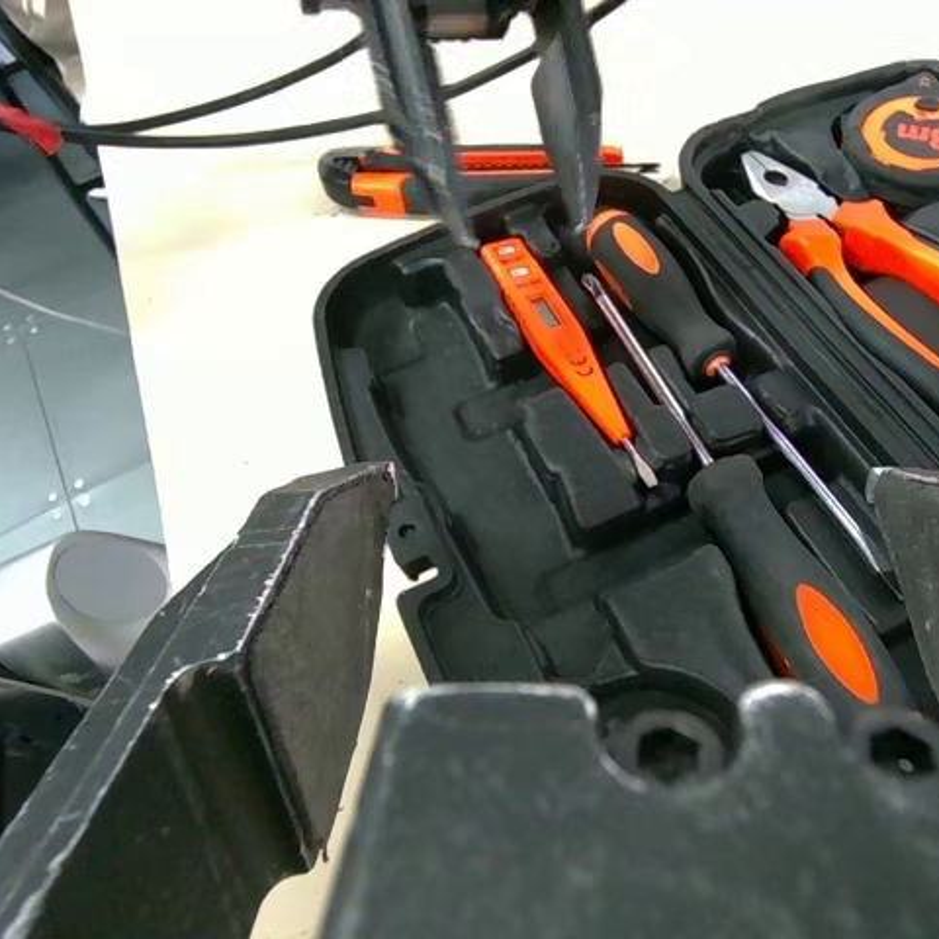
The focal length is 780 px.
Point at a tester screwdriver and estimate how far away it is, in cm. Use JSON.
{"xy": [554, 329], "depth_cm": 26.0}
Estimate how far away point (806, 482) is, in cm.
22.9
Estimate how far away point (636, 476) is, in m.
0.227
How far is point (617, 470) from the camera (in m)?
0.227
